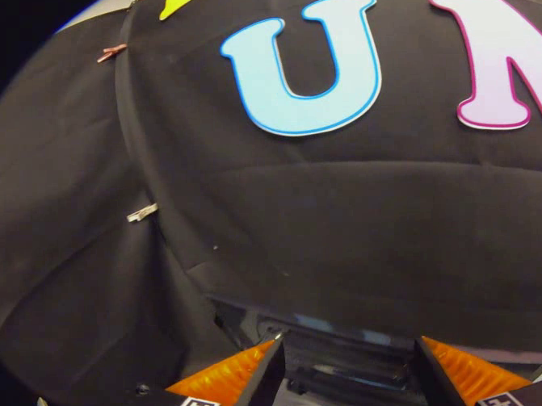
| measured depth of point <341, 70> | 375 mm |
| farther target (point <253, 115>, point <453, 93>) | point <253, 115> |
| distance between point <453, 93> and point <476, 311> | 521 mm |
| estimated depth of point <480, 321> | 403 mm |
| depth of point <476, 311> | 402 mm |
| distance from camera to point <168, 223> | 856 mm |
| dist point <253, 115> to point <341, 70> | 205 mm |
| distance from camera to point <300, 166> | 511 mm |
